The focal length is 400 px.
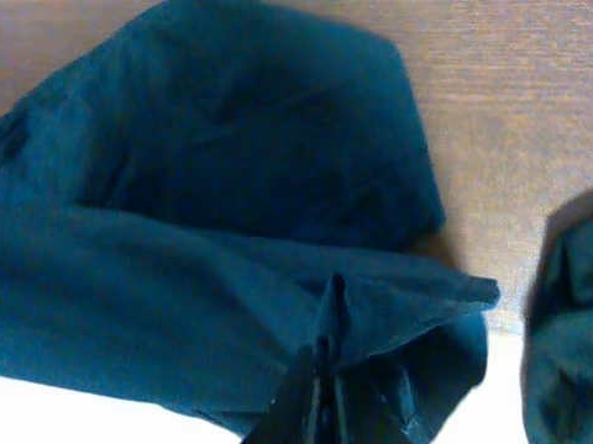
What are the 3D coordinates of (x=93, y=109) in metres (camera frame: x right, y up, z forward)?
(-0.202, 0.113, 0.414)

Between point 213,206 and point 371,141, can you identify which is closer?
point 371,141

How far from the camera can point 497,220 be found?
0.923ft

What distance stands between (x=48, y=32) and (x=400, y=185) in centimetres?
42.3

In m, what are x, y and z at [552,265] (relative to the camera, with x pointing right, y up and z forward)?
(0.176, -0.030, 0.261)

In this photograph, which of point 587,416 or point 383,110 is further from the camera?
point 383,110

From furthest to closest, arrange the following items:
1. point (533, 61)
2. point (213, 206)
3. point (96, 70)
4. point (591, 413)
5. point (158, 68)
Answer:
point (96, 70) > point (158, 68) > point (213, 206) > point (533, 61) > point (591, 413)

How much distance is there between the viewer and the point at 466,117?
288mm

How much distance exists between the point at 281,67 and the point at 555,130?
218 millimetres

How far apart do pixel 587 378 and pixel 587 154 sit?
0.15 meters

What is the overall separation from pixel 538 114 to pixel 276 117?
0.20 metres

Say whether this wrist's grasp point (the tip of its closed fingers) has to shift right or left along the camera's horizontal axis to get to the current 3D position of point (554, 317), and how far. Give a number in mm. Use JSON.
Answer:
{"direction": "right", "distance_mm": 162}

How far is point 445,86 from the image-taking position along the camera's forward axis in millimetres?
293

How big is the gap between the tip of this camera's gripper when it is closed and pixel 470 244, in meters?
0.23

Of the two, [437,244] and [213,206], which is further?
[213,206]

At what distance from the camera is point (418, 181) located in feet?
0.99

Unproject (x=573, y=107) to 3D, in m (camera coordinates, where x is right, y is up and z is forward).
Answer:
(0.190, 0.079, 0.259)

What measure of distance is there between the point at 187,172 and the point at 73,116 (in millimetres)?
150

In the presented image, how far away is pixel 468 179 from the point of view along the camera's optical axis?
0.29m

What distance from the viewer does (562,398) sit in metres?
0.26

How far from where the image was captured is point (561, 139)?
0.26m

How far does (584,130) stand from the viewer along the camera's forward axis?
0.844 ft

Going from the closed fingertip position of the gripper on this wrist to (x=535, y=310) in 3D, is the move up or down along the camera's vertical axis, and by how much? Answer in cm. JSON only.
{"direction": "down", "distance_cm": 2.8}

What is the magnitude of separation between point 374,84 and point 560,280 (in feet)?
0.64

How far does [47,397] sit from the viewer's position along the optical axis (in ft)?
1.57

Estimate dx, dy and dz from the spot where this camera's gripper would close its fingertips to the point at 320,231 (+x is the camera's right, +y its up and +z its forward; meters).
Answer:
(0.013, 0.027, 0.233)

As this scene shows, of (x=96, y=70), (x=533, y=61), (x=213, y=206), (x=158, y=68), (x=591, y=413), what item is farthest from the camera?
(x=96, y=70)
